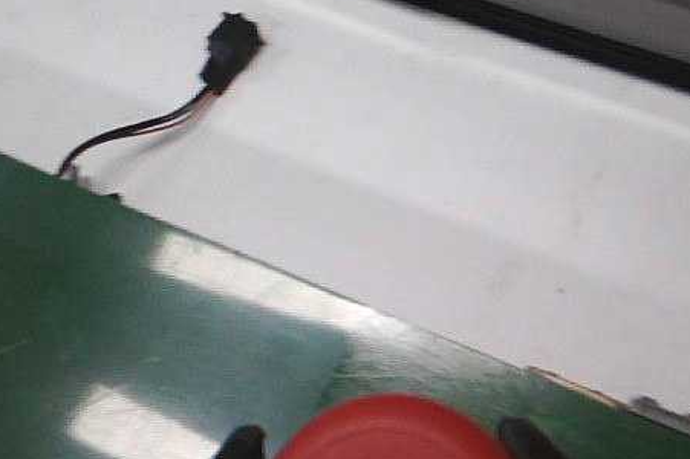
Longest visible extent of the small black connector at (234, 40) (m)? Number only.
0.038

